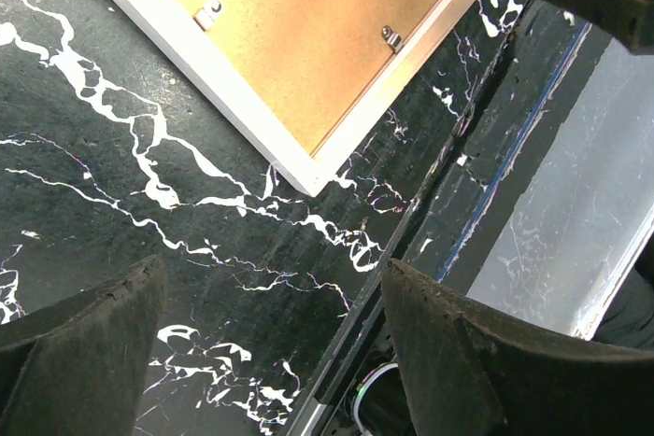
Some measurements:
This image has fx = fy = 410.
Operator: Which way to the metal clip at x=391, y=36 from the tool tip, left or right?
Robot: right
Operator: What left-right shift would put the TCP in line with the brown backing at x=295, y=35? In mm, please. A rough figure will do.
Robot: right 11 millimetres
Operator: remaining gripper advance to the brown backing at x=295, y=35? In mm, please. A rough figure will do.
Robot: about 126 millimetres
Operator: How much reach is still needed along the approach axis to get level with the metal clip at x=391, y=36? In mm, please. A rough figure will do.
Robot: about 157 millimetres
